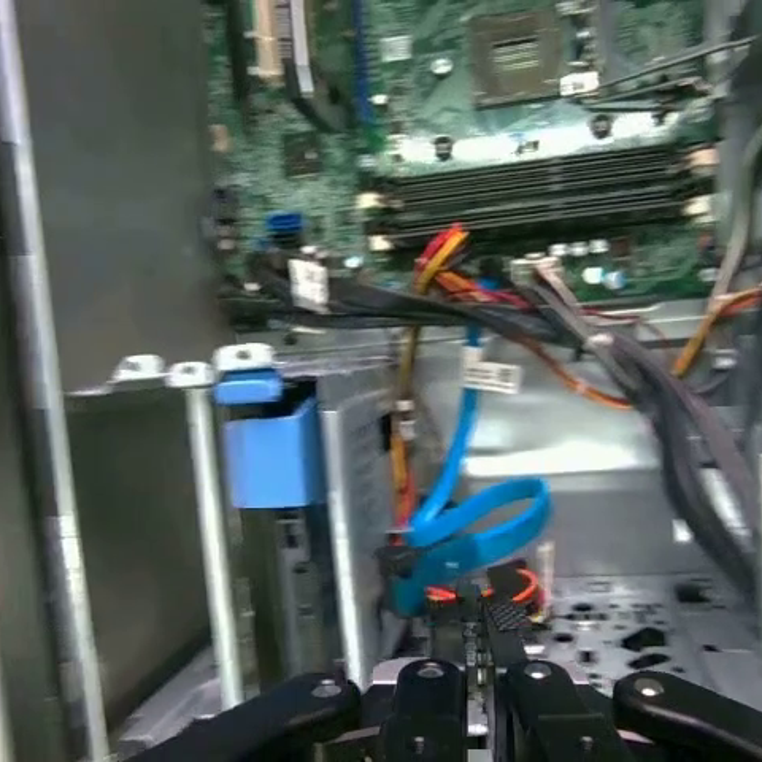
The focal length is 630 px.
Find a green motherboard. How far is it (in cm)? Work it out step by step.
Position in the image: (470, 118)
Edge pixels: (215, 150), (708, 150)
Span in the image = 708 − 215 = 493 px
Real span ≈ 23.8 cm
Distance = focal length × real span / span in the image = 630 × 23.8 / 493 = 30.4 cm
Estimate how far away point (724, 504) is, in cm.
19.8
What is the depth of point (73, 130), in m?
0.21
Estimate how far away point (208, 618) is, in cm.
28.4
